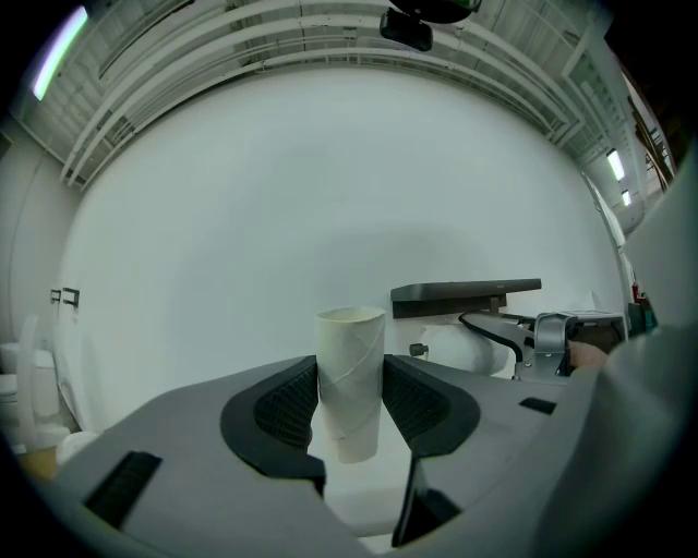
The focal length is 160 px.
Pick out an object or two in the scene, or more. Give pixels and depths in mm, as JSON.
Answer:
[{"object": "empty cardboard tube", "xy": [350, 371], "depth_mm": 80}]

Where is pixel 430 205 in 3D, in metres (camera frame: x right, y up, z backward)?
(0.176, 0.154, -0.314)

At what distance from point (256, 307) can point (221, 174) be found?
0.369 meters

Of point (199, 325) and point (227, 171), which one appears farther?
point (227, 171)

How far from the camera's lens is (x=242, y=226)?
0.948ft

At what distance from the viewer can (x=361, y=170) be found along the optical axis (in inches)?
12.95

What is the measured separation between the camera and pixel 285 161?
1.091ft

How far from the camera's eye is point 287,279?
0.885 ft

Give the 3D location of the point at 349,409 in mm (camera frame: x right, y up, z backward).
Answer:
(1, -79, -83)

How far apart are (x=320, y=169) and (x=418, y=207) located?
0.230 meters

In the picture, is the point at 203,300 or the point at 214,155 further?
the point at 214,155

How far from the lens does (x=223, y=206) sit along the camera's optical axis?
0.300 m

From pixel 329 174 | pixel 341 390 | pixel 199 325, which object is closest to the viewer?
pixel 341 390

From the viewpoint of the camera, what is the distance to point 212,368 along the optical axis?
0.761 feet

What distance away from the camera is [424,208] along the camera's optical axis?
31.1 cm

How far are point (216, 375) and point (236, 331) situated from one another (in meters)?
0.100

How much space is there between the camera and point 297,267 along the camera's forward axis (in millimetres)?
275

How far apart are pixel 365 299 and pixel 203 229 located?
37.6 cm
